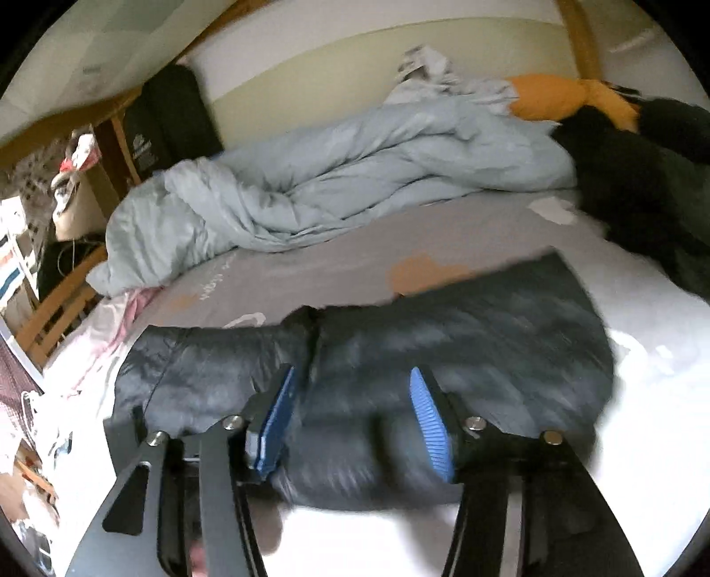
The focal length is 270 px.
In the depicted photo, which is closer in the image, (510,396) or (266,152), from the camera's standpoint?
(510,396)

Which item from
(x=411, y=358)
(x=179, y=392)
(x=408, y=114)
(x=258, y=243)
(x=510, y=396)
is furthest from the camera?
(x=258, y=243)

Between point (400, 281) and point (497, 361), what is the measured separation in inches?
9.33

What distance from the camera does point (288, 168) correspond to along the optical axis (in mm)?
616

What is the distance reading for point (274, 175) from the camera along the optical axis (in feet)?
2.120

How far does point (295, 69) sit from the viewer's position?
69.1 cm

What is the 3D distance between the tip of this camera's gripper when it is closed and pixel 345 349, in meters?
0.116

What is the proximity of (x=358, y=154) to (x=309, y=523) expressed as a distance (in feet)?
2.091

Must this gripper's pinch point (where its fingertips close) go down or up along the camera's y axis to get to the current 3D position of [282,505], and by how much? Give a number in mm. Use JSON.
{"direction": "down", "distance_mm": 132}

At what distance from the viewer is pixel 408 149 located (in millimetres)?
530

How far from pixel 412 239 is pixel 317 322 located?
0.264 metres

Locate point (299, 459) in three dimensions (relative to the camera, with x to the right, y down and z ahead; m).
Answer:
(-0.043, 0.127, 0.188)

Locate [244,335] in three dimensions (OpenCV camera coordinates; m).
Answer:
(-0.121, 0.040, 0.284)

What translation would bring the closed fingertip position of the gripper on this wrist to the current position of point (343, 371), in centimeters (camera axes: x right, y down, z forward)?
(-1.0, 2.5, 10.1)

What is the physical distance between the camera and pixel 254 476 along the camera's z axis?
2.51 inches

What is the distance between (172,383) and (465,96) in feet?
2.967

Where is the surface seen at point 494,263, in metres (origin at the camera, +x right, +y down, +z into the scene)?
(0.202, -0.051, 0.358)

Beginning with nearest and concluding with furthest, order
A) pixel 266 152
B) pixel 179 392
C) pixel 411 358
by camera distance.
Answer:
pixel 411 358, pixel 179 392, pixel 266 152

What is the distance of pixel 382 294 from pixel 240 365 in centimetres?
21.7

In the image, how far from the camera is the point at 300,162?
1.959ft

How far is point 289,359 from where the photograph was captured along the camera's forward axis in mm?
254

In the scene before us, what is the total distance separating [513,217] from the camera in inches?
17.21

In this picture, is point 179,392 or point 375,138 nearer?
point 179,392

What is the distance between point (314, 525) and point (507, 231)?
483mm

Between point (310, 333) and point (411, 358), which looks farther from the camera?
point (310, 333)

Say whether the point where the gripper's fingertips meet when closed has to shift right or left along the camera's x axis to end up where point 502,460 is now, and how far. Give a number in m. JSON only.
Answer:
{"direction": "right", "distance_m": 0.040}

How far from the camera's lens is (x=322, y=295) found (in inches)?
17.17
